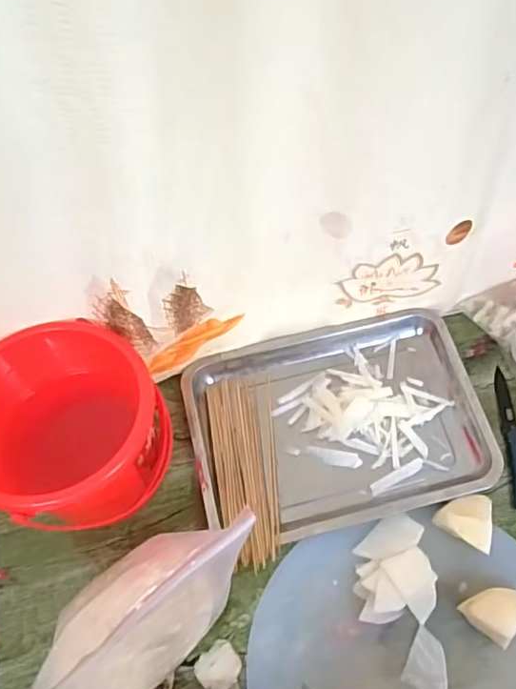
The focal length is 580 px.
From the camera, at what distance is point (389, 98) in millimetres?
492

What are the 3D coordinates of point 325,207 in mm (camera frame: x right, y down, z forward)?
(70, -134, 606)

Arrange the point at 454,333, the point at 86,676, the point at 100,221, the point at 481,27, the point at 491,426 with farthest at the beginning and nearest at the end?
the point at 454,333 > the point at 491,426 > the point at 100,221 > the point at 481,27 > the point at 86,676

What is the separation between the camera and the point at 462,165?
573mm

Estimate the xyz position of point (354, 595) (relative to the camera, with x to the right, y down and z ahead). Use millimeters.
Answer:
(107, 277, 604)

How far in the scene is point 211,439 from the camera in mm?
721

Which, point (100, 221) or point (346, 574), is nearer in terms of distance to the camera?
point (100, 221)

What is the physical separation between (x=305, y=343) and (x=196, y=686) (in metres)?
0.443

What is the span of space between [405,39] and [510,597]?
1.680 ft

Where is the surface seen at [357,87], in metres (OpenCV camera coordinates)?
(0.081, -0.199, 0.487)

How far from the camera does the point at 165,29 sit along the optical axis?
404 mm

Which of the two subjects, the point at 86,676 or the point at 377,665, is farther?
the point at 377,665

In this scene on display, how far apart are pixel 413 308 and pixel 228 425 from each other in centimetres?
29.4

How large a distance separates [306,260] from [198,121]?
24.2cm

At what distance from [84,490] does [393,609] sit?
0.341 m

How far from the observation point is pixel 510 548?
2.005 feet

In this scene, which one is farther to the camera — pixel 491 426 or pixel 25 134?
pixel 491 426

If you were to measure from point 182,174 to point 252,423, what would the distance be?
0.335 metres

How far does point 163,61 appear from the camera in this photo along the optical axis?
42.3 cm

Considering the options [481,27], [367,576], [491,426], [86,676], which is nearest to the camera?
[86,676]

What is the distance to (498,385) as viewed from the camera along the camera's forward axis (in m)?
0.736

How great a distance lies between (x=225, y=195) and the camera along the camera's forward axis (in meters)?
0.549

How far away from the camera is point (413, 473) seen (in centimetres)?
68.1
